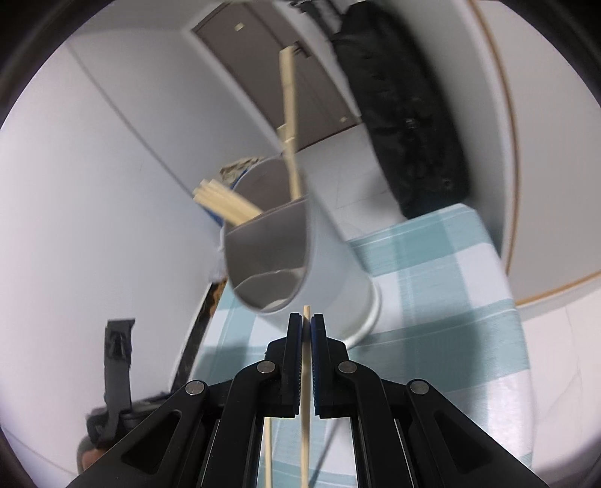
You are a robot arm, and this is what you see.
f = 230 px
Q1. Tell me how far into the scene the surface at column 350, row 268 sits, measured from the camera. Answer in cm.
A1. 19.9 cm

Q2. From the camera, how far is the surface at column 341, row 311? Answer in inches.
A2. 7.8 in

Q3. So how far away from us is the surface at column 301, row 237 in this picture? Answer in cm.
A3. 19.7 cm

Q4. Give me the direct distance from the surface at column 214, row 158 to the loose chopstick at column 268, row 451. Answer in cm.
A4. 179.6 cm

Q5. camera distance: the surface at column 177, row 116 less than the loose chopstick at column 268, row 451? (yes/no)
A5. no

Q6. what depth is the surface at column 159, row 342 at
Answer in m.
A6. 0.926 m

